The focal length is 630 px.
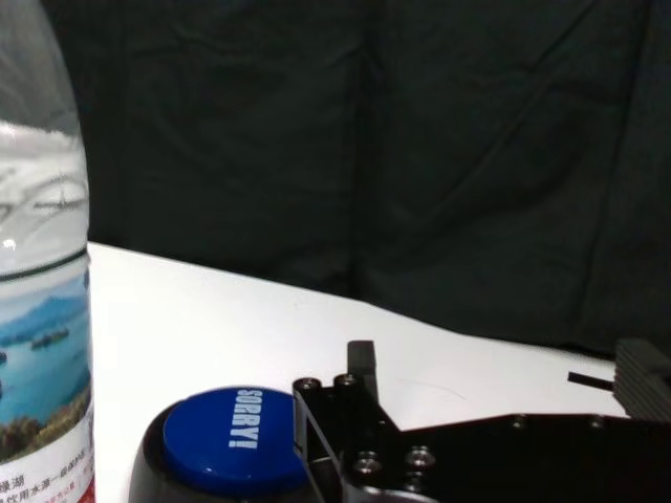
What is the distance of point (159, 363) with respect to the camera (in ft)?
1.216

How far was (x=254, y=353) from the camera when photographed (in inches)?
15.54

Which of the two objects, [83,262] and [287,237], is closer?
[83,262]

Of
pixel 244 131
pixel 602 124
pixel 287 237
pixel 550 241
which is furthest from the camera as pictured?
pixel 287 237

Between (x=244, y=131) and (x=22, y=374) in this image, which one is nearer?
(x=22, y=374)

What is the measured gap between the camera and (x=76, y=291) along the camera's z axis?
0.508 feet

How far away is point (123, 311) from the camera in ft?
1.421

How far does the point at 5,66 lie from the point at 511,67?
0.319 meters

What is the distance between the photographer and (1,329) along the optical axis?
140 mm

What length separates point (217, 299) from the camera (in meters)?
0.470

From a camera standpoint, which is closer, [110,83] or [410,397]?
[410,397]

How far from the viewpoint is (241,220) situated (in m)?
0.511

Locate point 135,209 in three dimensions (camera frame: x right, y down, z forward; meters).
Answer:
(-0.175, -0.043, 0.533)

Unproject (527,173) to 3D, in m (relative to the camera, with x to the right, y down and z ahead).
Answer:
(0.117, -0.056, 0.409)

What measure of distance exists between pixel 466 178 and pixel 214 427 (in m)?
0.251

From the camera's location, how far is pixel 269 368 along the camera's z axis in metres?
0.379

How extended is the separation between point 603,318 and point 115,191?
1.281 ft

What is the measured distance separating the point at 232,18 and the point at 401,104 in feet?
0.436

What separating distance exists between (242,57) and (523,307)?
0.871 feet

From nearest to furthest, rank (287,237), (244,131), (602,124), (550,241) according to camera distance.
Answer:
(602,124) → (550,241) → (244,131) → (287,237)

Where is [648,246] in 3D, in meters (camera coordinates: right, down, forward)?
(0.189, -0.008, 0.398)

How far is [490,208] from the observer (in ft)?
1.395

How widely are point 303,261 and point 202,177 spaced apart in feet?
0.341
